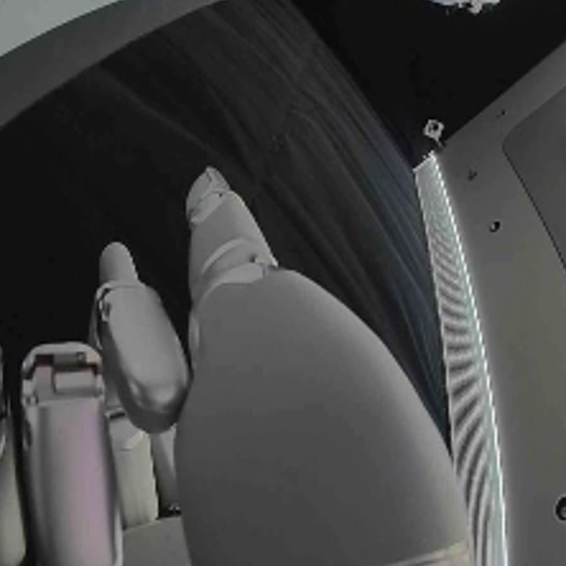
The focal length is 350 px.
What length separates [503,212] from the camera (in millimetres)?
2033

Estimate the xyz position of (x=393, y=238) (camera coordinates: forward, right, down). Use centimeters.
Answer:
(175.9, 57.8, -18.7)

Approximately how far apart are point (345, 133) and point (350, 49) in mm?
1231

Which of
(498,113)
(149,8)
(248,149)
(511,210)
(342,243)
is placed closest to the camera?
(149,8)

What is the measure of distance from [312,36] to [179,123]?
187.2cm

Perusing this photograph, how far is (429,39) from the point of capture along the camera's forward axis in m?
2.540

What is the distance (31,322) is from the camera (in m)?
0.360

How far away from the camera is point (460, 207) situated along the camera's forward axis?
2401 millimetres

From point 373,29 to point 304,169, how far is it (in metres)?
2.015

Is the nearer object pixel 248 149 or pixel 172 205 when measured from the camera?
pixel 172 205

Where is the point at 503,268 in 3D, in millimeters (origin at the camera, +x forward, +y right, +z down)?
(1816, 1284, -81)

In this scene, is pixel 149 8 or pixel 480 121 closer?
pixel 149 8

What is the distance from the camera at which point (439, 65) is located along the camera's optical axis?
2643mm

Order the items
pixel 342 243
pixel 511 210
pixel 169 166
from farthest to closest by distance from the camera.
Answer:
1. pixel 511 210
2. pixel 342 243
3. pixel 169 166

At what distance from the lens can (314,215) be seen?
1086mm

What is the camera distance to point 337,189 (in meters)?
1.341

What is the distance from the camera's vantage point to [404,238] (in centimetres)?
194.7

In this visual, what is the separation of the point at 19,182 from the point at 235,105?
2.213ft

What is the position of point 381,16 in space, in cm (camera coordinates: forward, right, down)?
(246.6, 84.8, -169.9)

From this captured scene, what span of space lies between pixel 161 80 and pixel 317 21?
2.233m

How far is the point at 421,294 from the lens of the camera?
1861 millimetres

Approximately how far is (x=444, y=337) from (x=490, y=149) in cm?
140.4
